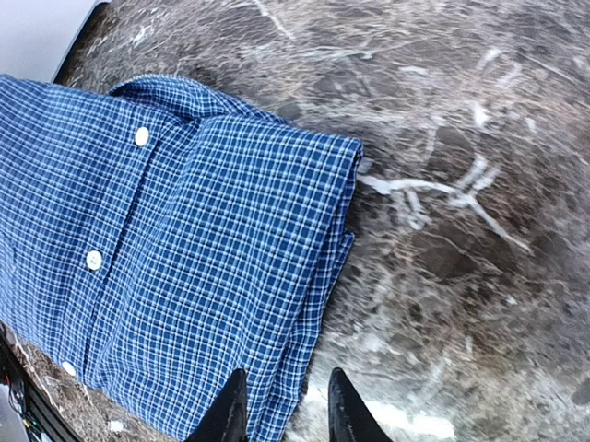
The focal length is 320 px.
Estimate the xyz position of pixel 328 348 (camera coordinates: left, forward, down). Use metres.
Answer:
(-0.023, 0.164, 0.070)

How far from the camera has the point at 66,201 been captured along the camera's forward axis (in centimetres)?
17.4

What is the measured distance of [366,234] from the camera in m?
0.164

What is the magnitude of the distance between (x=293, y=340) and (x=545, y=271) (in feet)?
0.456

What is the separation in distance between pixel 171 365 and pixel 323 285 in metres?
0.098

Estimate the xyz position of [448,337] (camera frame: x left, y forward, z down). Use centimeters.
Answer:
(-8.3, 14.0, 5.9)

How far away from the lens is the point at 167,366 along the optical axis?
16.2cm

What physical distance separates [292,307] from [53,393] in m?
0.368

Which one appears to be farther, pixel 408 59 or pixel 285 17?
pixel 285 17

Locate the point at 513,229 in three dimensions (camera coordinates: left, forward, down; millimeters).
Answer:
(-116, 133, 4)

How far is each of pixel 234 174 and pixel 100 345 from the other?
0.145m

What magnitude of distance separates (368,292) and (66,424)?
394mm

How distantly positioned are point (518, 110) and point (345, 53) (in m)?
0.111

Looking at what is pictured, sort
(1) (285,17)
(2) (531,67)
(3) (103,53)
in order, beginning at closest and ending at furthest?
(2) (531,67) < (1) (285,17) < (3) (103,53)

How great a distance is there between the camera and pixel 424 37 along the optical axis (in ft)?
0.524

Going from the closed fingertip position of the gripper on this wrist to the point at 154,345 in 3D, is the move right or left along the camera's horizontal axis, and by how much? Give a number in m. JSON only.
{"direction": "left", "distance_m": 0.077}

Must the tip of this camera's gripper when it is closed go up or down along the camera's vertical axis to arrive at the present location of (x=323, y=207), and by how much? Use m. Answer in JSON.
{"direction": "up", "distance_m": 0.058}

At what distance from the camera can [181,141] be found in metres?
0.189

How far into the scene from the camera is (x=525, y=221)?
0.130 metres

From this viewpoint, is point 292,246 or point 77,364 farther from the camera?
point 77,364

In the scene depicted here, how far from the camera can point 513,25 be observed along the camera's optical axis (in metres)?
0.136

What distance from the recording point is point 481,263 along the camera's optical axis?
13.8cm

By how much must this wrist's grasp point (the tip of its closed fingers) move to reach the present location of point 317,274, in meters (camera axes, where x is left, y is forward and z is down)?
(-0.015, 0.061, -0.026)

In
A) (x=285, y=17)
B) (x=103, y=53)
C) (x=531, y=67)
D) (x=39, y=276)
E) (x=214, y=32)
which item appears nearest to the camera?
(x=531, y=67)

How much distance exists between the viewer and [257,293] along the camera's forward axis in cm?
15.1

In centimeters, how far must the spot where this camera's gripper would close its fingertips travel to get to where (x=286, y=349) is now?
6.8
